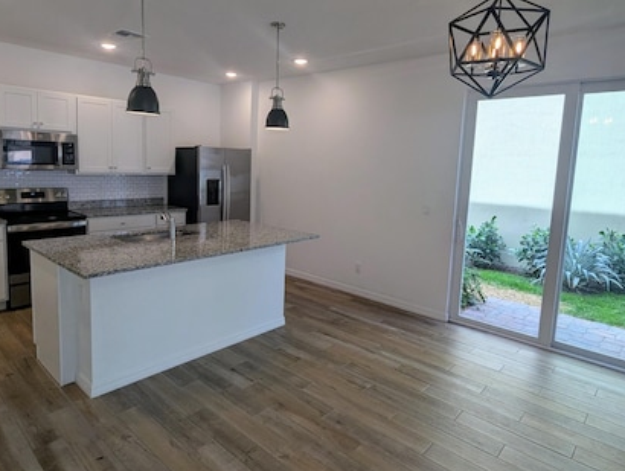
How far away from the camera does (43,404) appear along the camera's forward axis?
2654 millimetres

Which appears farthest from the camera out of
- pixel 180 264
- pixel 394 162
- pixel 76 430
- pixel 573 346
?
pixel 394 162

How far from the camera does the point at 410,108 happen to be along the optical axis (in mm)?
4508

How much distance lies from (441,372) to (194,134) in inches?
181

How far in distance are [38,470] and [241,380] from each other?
4.41 ft

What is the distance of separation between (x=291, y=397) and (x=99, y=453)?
123 centimetres

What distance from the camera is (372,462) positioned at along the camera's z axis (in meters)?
2.41

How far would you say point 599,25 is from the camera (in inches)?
129

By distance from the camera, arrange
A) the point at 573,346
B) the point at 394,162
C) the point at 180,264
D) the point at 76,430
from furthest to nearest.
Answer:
the point at 394,162 → the point at 573,346 → the point at 180,264 → the point at 76,430

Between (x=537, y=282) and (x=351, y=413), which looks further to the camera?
(x=537, y=282)

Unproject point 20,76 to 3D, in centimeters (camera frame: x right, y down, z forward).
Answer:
(-319, -174, 420)

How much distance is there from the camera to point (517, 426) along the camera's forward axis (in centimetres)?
283

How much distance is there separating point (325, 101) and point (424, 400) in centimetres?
365

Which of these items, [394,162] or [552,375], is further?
[394,162]

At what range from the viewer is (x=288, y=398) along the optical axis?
295 centimetres

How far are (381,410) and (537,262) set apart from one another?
2.19 meters

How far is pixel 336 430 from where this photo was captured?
2.65 meters

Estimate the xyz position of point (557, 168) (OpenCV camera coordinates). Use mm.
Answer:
(2144, -607, 3771)

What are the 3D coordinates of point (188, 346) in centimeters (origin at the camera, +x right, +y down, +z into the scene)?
(-102, 89, 336)

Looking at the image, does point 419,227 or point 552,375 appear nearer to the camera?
point 552,375

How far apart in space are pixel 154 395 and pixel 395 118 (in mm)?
3620

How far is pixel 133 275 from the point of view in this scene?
9.40ft

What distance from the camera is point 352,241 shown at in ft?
17.0
